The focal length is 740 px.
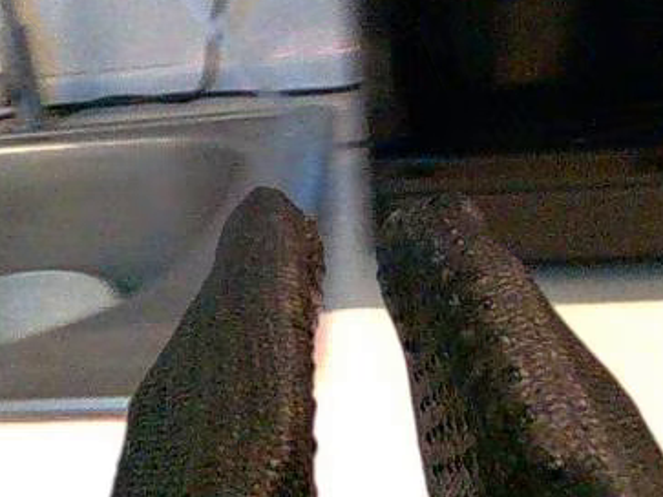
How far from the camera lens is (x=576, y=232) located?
283 millimetres

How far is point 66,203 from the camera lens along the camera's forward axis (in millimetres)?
591

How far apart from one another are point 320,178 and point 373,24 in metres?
0.16

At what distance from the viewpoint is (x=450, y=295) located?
0.08 meters

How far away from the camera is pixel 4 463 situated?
20.8 cm

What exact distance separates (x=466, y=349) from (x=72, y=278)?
0.58m

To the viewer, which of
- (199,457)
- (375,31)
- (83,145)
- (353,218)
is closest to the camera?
(199,457)

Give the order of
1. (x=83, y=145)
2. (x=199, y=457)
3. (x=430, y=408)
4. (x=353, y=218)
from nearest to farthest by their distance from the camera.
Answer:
(x=199, y=457) → (x=430, y=408) → (x=353, y=218) → (x=83, y=145)

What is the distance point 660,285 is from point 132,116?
1.547 ft

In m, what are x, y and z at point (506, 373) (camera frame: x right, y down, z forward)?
(0.016, 0.011, 0.069)

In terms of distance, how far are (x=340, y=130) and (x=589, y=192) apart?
26.1 cm

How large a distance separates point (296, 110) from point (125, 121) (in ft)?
0.50

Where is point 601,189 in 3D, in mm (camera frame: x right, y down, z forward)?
(100, -23, 276)

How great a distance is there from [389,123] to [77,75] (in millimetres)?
449

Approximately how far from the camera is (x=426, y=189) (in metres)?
0.29

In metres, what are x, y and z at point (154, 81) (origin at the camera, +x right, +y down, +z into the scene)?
(-0.160, -0.150, 0.643)

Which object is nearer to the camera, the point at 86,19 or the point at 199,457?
the point at 199,457

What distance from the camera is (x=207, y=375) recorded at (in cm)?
6.8

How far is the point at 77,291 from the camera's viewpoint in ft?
1.96

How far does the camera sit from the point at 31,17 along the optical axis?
2.039 ft

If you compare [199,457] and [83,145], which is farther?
[83,145]

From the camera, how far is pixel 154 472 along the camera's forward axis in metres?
0.06
